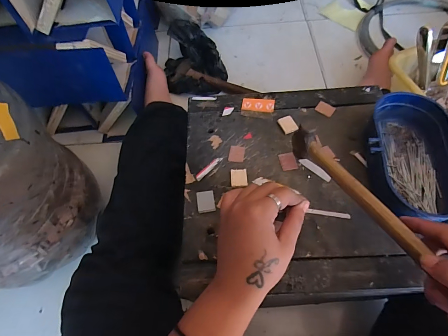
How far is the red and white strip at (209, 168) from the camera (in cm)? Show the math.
Edge pixels: (196, 180), (222, 157)
Real size ≈ 4.3 cm
Size in the image = √((222 − 196)² + (180 − 157)²) = 35 px
Focal length ≈ 280 px
Distance = focal length × real size ÷ size in the image = 280 × 4.3 ÷ 35 = 34.4 cm
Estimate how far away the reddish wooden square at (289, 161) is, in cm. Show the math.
Edge pixels: (286, 153), (290, 170)
Real size ≈ 2.3 cm
Size in the image = √((290 − 286)² + (170 − 153)²) = 17 px
Distance = focal length × real size ÷ size in the image = 280 × 2.3 ÷ 17 = 37.9 cm
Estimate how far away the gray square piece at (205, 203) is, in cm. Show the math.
Edge pixels: (203, 191), (207, 212)
Real size ≈ 2.5 cm
Size in the image = √((207 − 203)² + (212 − 191)²) = 21 px
Distance = focal length × real size ÷ size in the image = 280 × 2.5 ÷ 21 = 33.3 cm
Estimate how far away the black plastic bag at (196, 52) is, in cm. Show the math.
Edge pixels: (192, 21), (192, 94)
Real size ≈ 18.4 cm
Size in the image = 94 − 21 = 73 px
Distance = focal length × real size ÷ size in the image = 280 × 18.4 ÷ 73 = 70.6 cm
